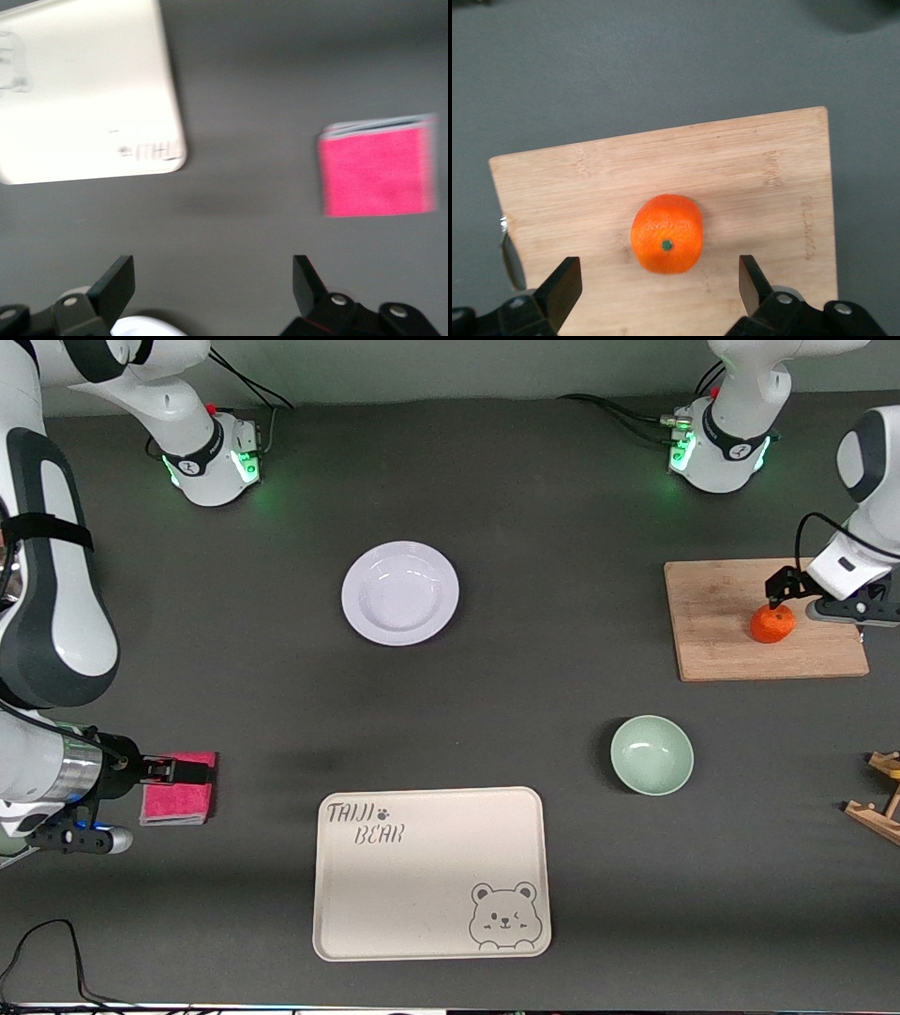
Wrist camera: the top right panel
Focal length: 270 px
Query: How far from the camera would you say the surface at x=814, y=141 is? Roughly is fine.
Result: 10 inches
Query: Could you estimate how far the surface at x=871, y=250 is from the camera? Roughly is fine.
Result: 11 inches
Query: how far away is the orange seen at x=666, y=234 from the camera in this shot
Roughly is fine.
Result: 9 inches
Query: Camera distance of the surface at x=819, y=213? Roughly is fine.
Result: 11 inches
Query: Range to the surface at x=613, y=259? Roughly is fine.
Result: 11 inches
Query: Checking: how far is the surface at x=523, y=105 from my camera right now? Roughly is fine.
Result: 11 inches
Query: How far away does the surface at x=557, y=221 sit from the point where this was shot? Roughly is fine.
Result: 11 inches
